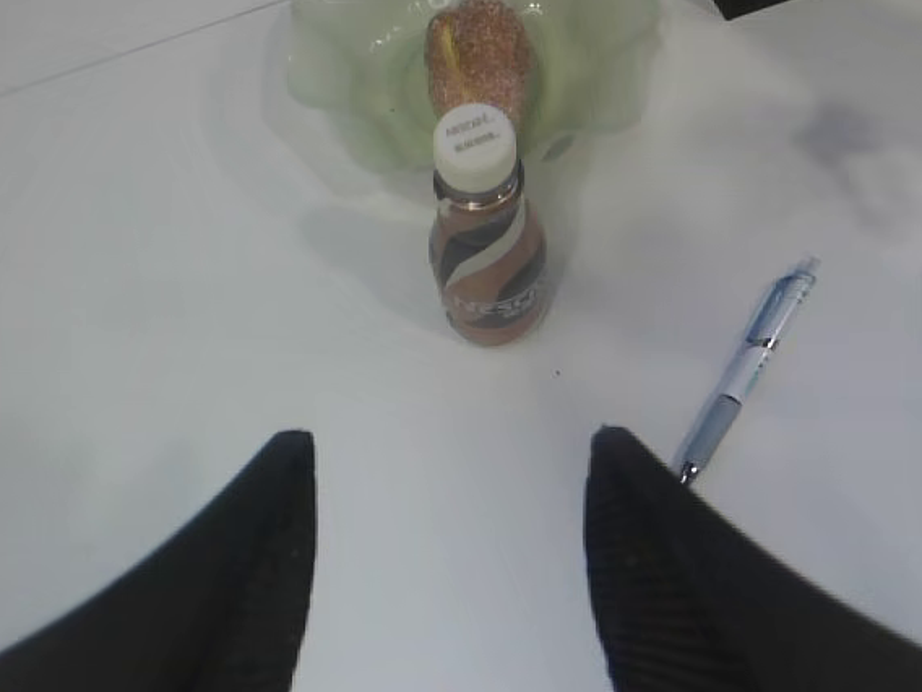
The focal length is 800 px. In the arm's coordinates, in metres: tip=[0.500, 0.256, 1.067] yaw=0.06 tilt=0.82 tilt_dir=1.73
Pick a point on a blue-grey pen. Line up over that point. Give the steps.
Blue-grey pen: at (792, 289)
Where the gripper would land: (503, 605)
Gap right in the picture: about 0.159 m
Gap up in the picture: about 0.155 m
Picture right, in the arm's axes = (cos(yaw), sin(yaw)) = (cos(0.06), sin(0.06)) = (0.998, 0.060)
Picture up, in the arm's axes = (-sin(yaw), cos(yaw)) = (-0.060, 0.998)
Move = gap right * picture right + gap up * picture up = 0.159 * (0.998, 0.060) + 0.155 * (-0.060, 0.998) = (0.149, 0.164) m
New position = tip + move = (0.500, 0.256) + (0.149, 0.164) = (0.649, 0.420) m
Distance to move = sqrt(0.149^2 + 0.164^2) = 0.222 m
Lined up before the move (within 0.02 m)? 0.222 >= 0.02, so no
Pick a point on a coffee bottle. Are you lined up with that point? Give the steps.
Coffee bottle: at (486, 236)
Where the gripper would land: (503, 605)
Gap right in the picture: about 0.000 m
Gap up in the picture: about 0.138 m
Picture right, in the arm's axes = (cos(yaw), sin(yaw)) = (cos(0.06), sin(0.06)) = (0.998, 0.060)
Picture up, in the arm's axes = (-sin(yaw), cos(yaw)) = (-0.060, 0.998)
Move = gap right * picture right + gap up * picture up = 0.000 * (0.998, 0.060) + 0.138 * (-0.060, 0.998) = (-0.008, 0.138) m
New position = tip + move = (0.500, 0.256) + (-0.008, 0.138) = (0.492, 0.394) m
Distance to move = sqrt((-0.008)^2 + 0.138^2) = 0.138 m
Lined up (within 0.02 m)? 0.138 >= 0.02, so no
